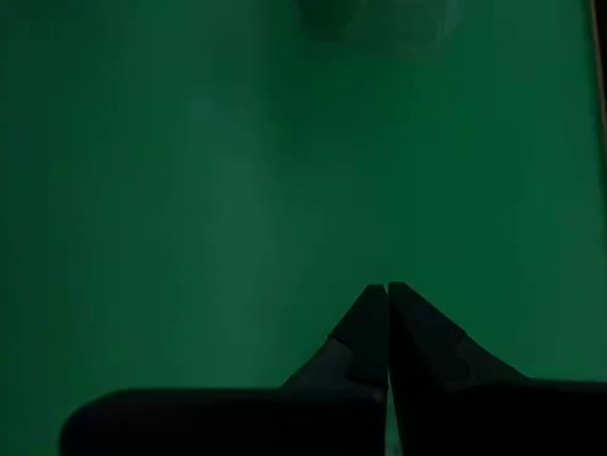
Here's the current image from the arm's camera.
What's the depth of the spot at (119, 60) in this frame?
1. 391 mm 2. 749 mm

1. 391 mm

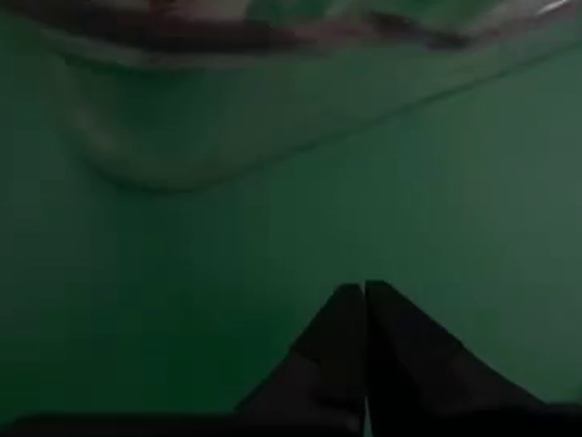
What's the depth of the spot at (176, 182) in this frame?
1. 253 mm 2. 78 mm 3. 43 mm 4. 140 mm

4. 140 mm

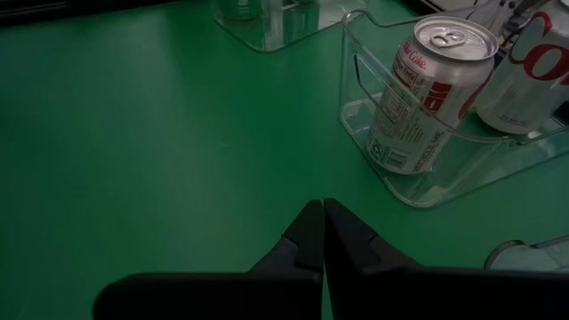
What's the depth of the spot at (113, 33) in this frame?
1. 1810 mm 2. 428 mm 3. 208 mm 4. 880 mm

2. 428 mm

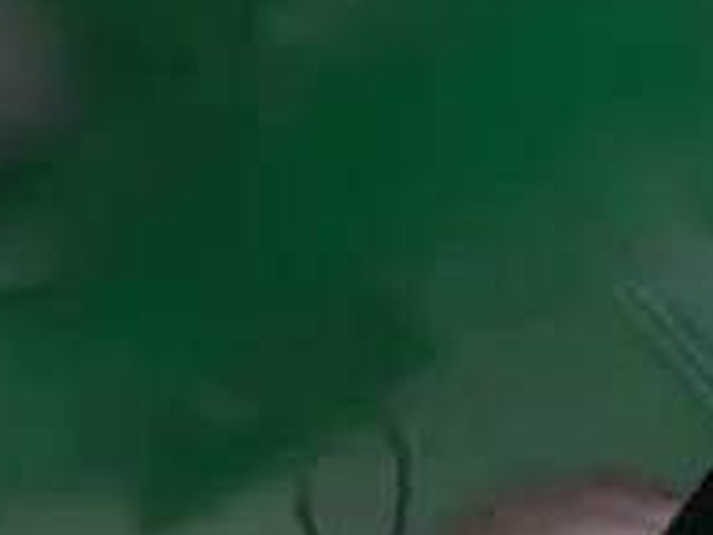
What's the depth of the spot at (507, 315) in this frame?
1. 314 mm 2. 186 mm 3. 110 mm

1. 314 mm

